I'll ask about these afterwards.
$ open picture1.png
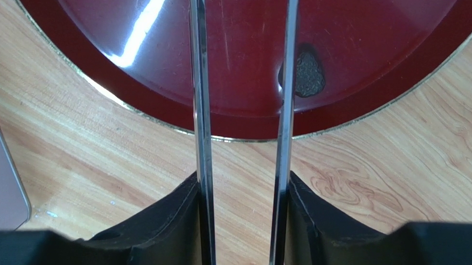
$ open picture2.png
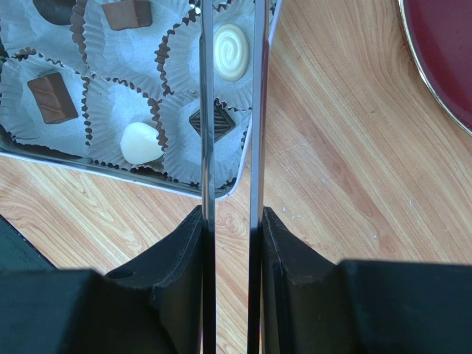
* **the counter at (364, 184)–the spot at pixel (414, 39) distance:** 11.1 cm
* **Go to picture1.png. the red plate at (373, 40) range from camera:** 20.1 cm
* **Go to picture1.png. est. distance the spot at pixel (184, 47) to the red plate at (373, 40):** 12.3 cm
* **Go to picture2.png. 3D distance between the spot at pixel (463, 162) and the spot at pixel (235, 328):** 25.0 cm
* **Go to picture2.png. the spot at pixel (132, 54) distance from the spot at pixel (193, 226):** 14.8 cm
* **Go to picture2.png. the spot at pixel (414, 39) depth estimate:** 21.1 cm
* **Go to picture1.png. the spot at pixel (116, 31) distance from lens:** 20.3 cm
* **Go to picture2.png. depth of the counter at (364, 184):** 26.0 cm
